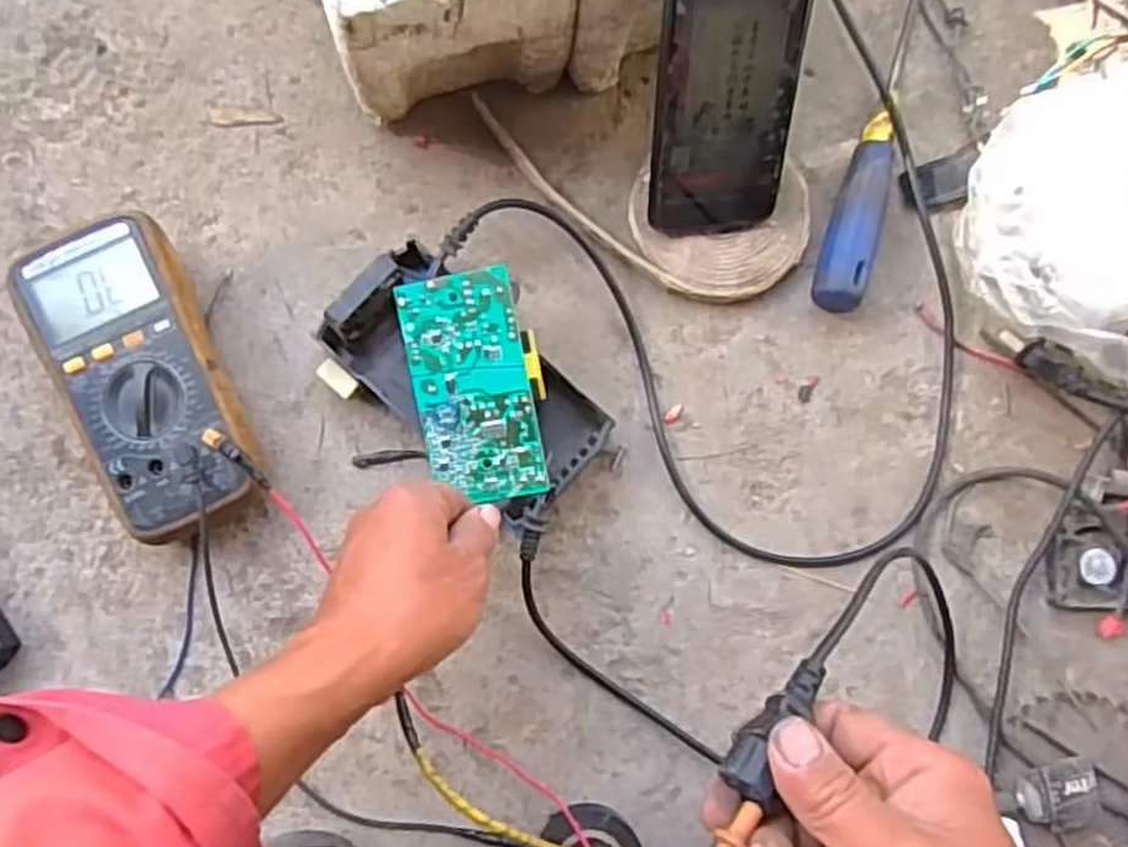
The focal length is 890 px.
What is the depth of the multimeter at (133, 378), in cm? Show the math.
Edges: (74, 231), (212, 515)
Actual span ≈ 18.4 cm
Apparent span = sqrt((212 - 74)^2 + (515 - 231)^2) = 316 px
Distance = focal length * actual span / apparent span = 890 * 18.4 / 316 = 51.8 cm
